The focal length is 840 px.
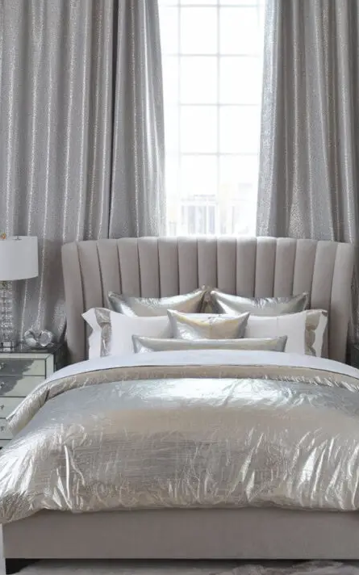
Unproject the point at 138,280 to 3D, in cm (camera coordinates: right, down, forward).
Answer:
(-24, -4, 504)

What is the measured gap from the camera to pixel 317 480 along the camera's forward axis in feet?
10.1

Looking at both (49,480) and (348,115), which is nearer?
(49,480)

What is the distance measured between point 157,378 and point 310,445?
0.83m

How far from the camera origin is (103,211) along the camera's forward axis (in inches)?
202

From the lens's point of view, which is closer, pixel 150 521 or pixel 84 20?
pixel 150 521

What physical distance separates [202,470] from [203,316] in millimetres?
1457

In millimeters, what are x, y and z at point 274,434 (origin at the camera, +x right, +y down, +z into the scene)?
(355, 548, 3144)

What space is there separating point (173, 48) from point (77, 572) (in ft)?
10.9

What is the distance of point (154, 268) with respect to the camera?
5.02 meters

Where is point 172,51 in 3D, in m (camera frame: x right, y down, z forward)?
(-0.05, -1.49, 5.30)

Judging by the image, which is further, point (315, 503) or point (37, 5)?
point (37, 5)

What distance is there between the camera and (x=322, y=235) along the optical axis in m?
5.11

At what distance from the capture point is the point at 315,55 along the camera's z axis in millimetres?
5045

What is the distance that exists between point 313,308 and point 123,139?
1540mm

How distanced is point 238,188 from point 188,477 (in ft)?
8.65

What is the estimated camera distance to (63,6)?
509 centimetres

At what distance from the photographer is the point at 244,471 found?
10.1 feet

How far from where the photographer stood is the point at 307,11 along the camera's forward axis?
5.06 metres

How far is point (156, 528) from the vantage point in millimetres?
3159

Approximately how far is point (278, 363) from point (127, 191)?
73.4 inches
